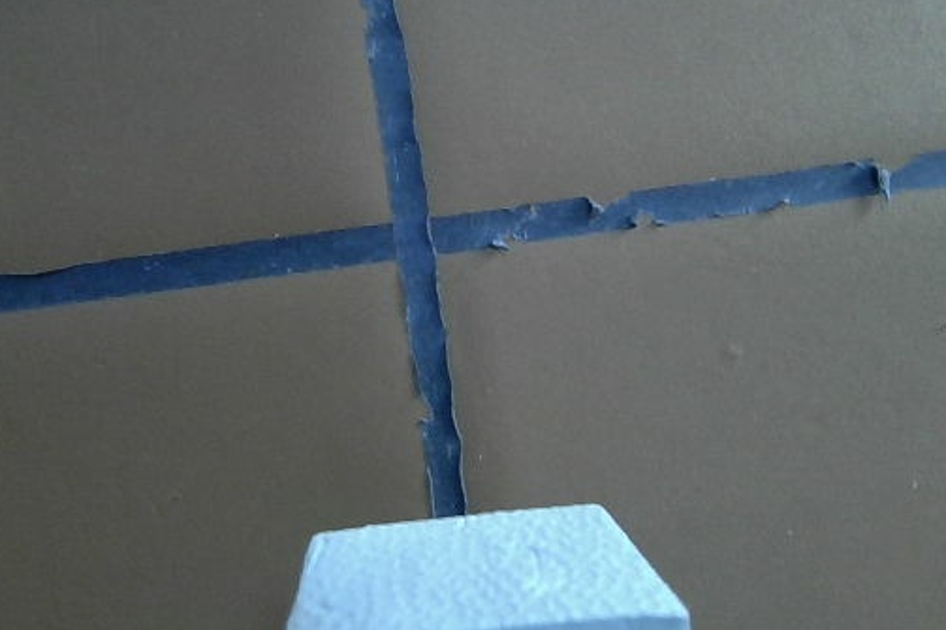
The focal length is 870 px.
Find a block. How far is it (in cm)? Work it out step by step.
Position in the image: (523, 617)
Edges: (290, 615), (687, 615)
Size in the image = 687 - 290 = 397 px
Actual size ≈ 4.3 cm
Depth = focal length · actual size / size in the image = 870 · 4.3 / 397 = 9.4 cm
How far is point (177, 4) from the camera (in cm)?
22.5
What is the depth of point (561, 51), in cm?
23.0
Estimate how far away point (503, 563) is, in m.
0.104
